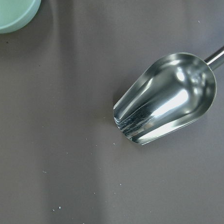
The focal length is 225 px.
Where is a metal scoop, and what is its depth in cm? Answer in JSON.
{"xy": [168, 97], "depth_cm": 32.1}
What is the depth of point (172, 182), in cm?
34.1
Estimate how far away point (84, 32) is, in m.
0.353
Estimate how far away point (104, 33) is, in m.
0.350
